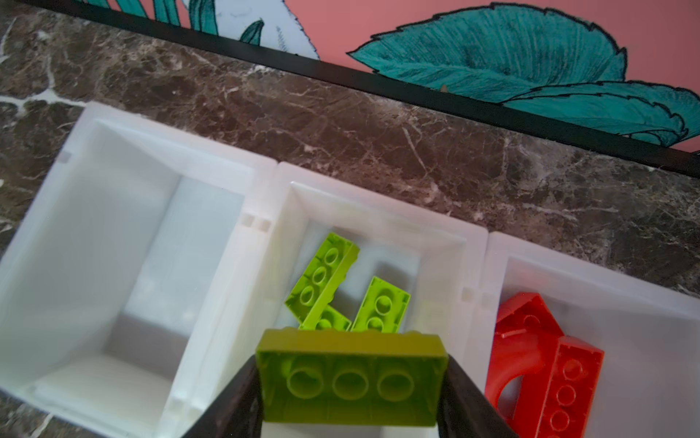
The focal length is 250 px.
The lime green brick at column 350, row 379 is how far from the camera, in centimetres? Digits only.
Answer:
8
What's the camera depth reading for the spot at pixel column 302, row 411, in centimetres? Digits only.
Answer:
8
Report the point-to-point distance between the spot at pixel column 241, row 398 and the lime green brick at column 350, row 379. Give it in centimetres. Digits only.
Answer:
3
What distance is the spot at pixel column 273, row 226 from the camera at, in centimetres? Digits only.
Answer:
13
